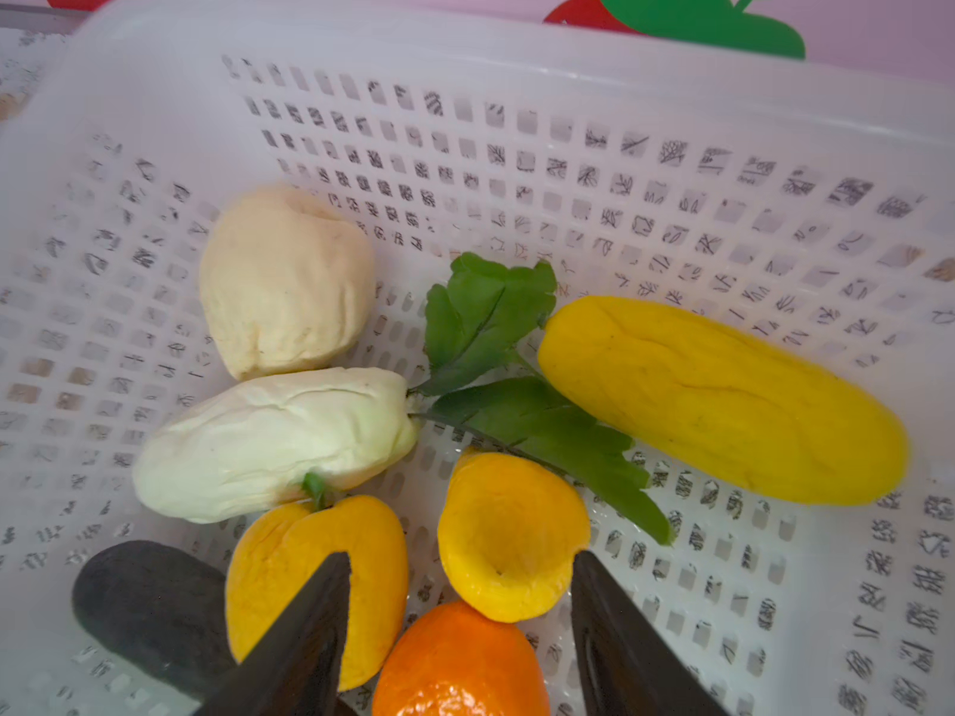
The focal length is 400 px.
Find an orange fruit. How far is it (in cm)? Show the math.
Location: (461, 667)
Opposite edges: (387, 658), (535, 658)
Size in the image = 535 - 387 = 148 px
True size ≈ 5.1 cm
Distance from the camera = focal length * true size / size in the image = 400 * 5.1 / 148 = 13.8 cm
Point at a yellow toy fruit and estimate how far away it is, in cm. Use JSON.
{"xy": [747, 411], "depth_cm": 12.5}
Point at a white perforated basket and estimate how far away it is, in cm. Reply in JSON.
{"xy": [815, 204], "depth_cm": 10.7}
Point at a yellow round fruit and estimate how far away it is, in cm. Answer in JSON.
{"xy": [285, 545], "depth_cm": 13.5}
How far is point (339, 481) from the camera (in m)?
0.157
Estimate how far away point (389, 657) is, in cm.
14.1
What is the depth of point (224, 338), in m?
0.170
